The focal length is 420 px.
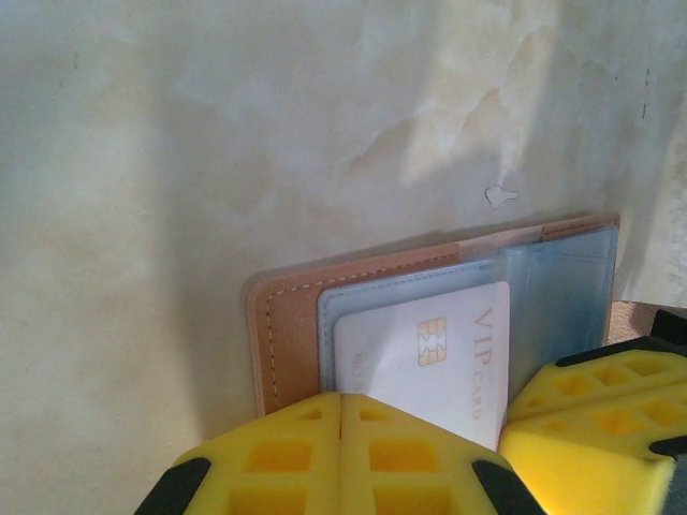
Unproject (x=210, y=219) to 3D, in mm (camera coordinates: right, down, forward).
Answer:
(-23, -7, 76)

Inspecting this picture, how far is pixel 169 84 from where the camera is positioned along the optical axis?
0.225 feet

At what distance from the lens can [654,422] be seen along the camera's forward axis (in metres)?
0.109

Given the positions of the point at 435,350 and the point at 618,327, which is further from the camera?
the point at 618,327

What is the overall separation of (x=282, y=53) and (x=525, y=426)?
0.374 feet

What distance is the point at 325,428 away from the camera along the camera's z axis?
74 mm

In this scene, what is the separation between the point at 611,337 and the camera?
0.182 metres

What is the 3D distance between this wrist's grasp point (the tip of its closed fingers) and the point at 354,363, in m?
0.012

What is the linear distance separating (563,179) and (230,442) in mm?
140

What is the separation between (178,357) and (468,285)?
0.242ft

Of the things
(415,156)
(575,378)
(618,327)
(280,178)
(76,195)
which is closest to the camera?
(76,195)

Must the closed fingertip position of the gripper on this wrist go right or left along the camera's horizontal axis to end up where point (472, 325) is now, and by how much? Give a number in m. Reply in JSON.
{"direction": "right", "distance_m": 0.035}

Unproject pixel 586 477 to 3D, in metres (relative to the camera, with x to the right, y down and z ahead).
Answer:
(0.063, 0.054, 0.104)

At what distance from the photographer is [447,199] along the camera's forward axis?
113 mm

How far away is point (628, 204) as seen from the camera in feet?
0.616

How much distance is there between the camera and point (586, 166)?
6.25 inches

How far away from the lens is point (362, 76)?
9.1cm

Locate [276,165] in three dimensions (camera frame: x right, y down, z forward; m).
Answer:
(-0.012, -0.019, 0.082)

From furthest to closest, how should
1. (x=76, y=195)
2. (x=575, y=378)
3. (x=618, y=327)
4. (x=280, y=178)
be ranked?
(x=618, y=327) → (x=575, y=378) → (x=280, y=178) → (x=76, y=195)

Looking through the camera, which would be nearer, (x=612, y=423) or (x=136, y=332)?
(x=136, y=332)

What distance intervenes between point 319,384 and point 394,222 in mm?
42

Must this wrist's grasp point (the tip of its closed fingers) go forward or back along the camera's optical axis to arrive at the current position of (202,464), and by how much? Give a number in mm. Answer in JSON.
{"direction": "back", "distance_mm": 31}

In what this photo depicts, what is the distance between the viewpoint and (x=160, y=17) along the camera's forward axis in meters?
0.066

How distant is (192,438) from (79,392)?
0.88 inches

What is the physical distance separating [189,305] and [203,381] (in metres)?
0.015

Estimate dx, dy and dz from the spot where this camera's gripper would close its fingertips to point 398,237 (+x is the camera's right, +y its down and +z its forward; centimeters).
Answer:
(1.5, -4.0, 1.1)

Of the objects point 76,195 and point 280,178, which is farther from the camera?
point 280,178
